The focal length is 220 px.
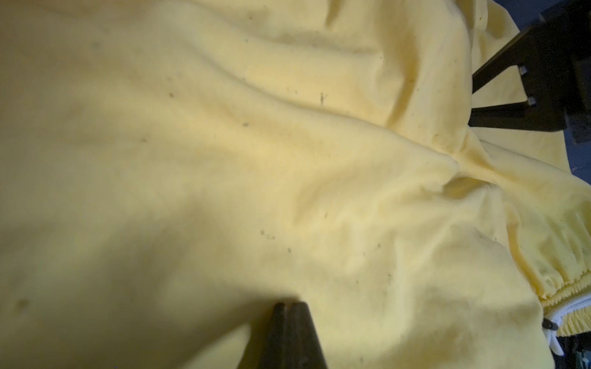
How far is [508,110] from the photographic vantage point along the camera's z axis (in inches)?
6.17

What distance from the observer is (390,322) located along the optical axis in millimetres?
112

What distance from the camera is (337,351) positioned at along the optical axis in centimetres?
10.1

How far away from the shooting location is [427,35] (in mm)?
129

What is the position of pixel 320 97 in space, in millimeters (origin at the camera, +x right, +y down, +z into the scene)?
(12, -40, 112)

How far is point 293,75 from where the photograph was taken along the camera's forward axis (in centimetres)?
10.3

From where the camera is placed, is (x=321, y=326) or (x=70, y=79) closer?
(x=70, y=79)

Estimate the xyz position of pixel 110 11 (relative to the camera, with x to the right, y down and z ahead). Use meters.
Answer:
(-0.060, -0.053, 0.070)

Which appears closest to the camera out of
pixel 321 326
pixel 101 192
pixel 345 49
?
pixel 101 192

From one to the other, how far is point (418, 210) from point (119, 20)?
16.1cm

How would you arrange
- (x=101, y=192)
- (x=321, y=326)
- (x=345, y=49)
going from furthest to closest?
(x=345, y=49) → (x=321, y=326) → (x=101, y=192)

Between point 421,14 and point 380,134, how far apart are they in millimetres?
67

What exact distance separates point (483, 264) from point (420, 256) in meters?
0.052

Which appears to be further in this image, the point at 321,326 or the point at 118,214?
the point at 321,326

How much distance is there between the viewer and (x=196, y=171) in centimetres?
7.8

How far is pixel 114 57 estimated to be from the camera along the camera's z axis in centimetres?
6.8

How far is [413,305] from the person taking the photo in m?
0.122

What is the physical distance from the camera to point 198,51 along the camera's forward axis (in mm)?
81

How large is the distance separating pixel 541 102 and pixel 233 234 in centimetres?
19.9

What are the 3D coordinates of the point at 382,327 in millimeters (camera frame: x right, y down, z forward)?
(43, 66, 110)

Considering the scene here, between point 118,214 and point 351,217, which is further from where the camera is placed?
point 351,217

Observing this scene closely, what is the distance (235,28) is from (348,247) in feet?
0.339

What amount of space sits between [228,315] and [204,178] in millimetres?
48
